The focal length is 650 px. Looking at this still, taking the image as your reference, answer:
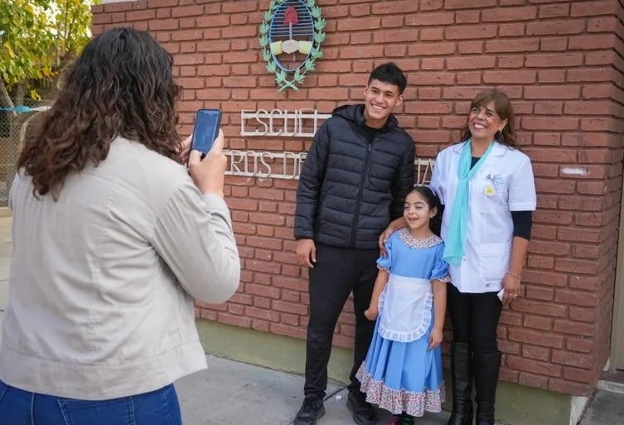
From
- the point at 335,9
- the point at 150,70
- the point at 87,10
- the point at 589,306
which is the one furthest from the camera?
the point at 87,10

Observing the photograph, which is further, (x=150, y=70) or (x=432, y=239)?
(x=432, y=239)

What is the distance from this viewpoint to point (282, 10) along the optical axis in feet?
13.3

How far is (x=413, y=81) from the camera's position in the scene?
3670mm

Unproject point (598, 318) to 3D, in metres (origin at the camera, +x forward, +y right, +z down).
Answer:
(3.39, 1.49, 0.55)

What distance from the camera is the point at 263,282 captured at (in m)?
4.31

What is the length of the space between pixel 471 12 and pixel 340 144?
1.00 meters

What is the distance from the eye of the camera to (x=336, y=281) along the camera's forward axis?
3.51m

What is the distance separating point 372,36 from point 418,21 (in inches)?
11.8

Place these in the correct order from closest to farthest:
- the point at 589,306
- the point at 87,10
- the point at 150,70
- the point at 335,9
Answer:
the point at 150,70 < the point at 589,306 < the point at 335,9 < the point at 87,10

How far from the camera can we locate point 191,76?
454 cm

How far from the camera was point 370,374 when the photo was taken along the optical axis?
135 inches

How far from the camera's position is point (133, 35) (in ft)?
5.08

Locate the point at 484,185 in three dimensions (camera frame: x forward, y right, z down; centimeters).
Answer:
(313, 83, -13)

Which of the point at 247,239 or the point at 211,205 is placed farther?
the point at 247,239

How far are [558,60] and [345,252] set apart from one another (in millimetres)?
1452

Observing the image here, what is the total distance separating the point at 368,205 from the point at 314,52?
112 centimetres

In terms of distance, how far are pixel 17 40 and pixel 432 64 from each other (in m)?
7.77

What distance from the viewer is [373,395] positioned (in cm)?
339

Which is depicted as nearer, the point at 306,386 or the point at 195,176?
the point at 195,176

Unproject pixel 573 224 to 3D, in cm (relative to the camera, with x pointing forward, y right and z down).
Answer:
(327, 132, 6)

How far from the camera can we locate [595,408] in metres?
3.63

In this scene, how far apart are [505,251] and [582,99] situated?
0.84m
